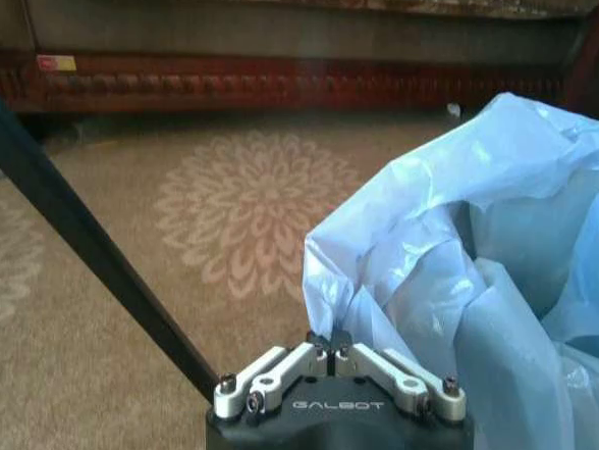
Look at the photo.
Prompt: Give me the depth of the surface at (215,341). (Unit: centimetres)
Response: 46.7 cm.

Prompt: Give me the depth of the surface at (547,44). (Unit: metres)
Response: 0.941 m.

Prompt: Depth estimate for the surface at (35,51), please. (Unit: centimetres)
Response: 60.2 cm.

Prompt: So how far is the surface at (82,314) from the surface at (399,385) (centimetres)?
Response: 48.7 cm.

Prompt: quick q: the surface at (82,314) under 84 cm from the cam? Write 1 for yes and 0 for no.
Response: 1

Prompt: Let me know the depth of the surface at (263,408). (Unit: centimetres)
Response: 12.6 cm.

